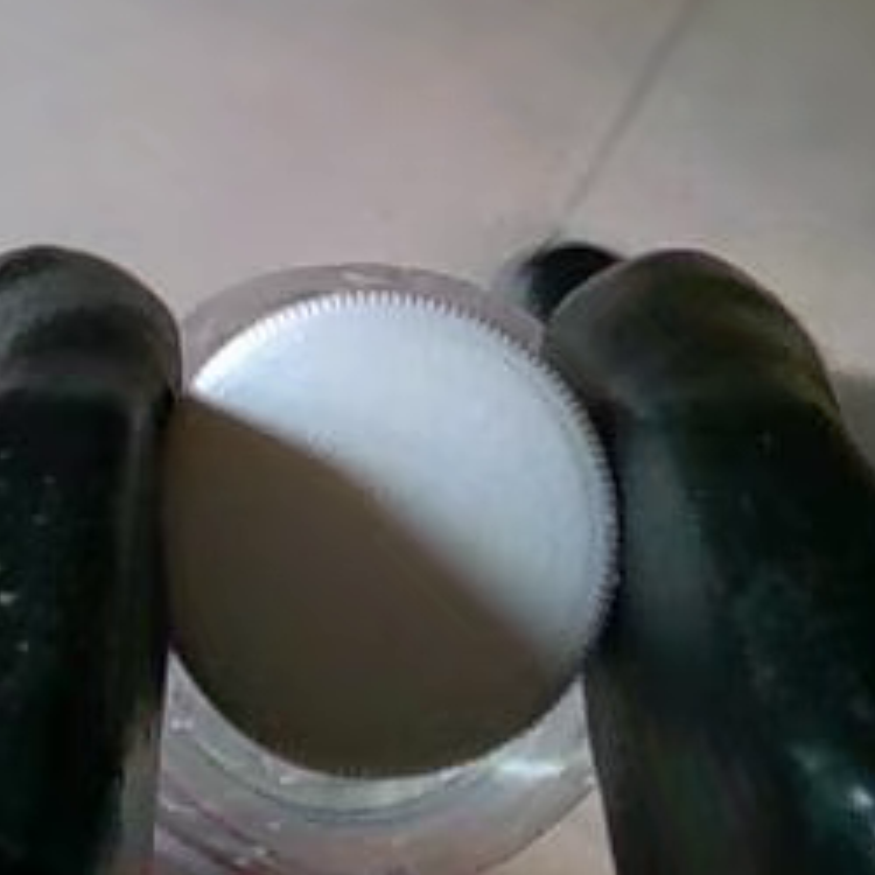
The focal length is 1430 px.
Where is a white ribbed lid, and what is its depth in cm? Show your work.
Position in the image: (386, 481)
Edge pixels: (390, 292), (390, 771)
Size in the image = 771 - 292 = 479 px
Physical size: about 2.7 cm
Distance = focal length * physical size / size in the image = 1430 * 2.7 / 479 = 8.1 cm
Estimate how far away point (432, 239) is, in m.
0.62
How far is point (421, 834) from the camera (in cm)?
10.5
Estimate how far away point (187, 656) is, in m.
0.08
